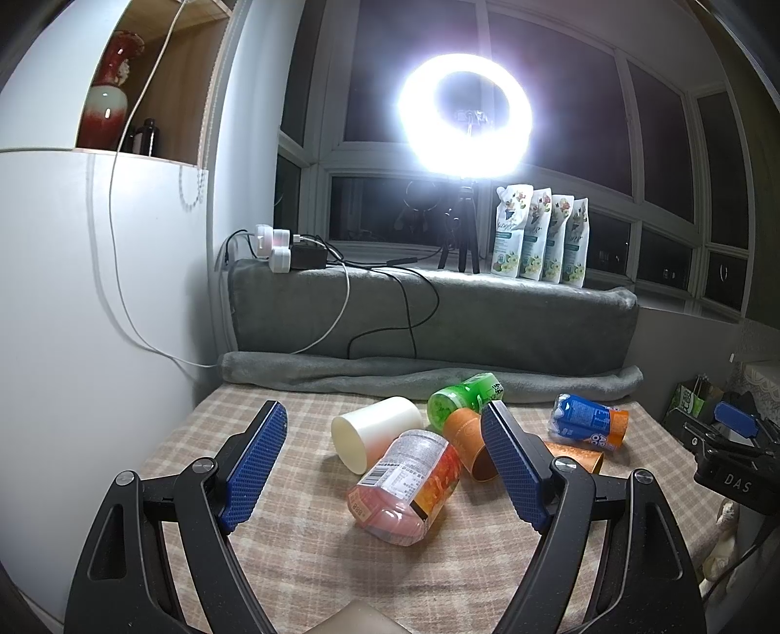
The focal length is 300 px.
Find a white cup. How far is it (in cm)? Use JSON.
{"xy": [361, 434], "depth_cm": 30.3}
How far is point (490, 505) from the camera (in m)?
0.277
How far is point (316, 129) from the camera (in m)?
1.047
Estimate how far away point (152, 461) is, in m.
0.274
